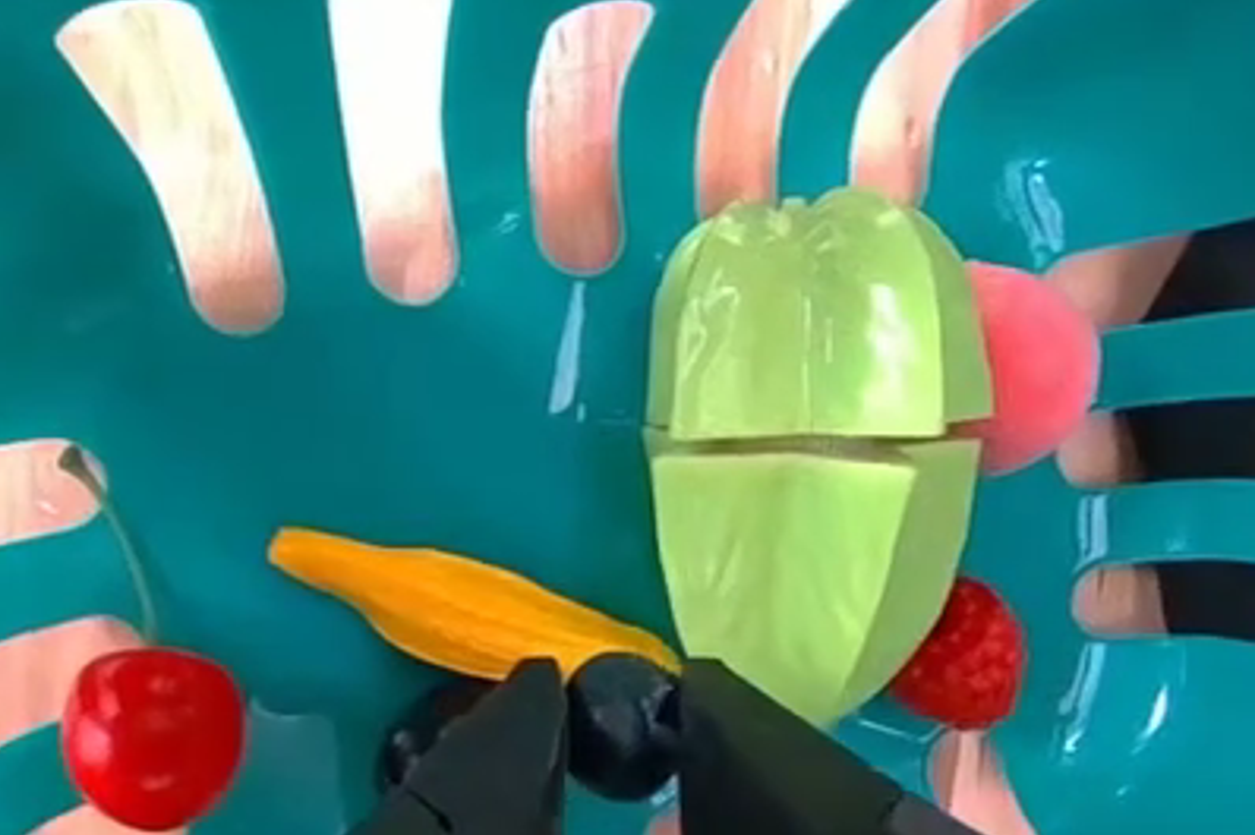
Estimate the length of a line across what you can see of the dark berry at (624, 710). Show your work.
Actual size ≈ 1.5 cm
Opposite edges: (624, 656), (624, 798)
Size in pixels = 798 - 656 = 142 px
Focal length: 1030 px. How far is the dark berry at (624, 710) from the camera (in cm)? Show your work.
Distance = focal length · actual size / size in pixels = 1030 · 1.5 / 142 = 10.9 cm
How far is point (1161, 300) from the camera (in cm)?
17.0
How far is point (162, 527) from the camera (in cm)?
15.4
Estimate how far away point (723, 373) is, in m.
0.13
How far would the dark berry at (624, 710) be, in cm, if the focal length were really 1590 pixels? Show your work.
Distance = focal length · actual size / size in pixels = 1590 · 1.5 / 142 = 16.8 cm
